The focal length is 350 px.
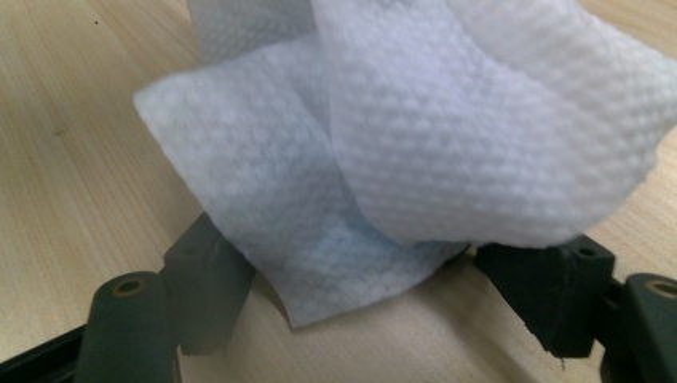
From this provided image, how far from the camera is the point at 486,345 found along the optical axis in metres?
0.093

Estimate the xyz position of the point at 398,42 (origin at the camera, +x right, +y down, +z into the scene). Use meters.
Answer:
(0.011, -0.027, 0.062)

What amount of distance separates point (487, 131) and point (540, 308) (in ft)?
0.126

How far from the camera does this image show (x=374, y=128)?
6.2 centimetres

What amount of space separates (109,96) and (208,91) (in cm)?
10.2

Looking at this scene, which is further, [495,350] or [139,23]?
[139,23]

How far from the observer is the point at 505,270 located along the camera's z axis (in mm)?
79

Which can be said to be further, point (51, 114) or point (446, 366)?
point (51, 114)

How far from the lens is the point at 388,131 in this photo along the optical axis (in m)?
0.061

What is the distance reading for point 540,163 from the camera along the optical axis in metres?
0.060

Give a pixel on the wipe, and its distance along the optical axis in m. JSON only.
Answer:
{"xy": [447, 136], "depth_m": 0.059}

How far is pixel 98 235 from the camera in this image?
0.361 feet

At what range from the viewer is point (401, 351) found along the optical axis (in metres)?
0.092

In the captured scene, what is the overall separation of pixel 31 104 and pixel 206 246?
0.130 metres

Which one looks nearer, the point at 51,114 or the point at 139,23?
the point at 51,114

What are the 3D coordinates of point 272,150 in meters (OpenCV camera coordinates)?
(-0.013, -0.008, 0.069)

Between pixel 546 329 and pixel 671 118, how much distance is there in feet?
0.143

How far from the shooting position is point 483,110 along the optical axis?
0.062 m
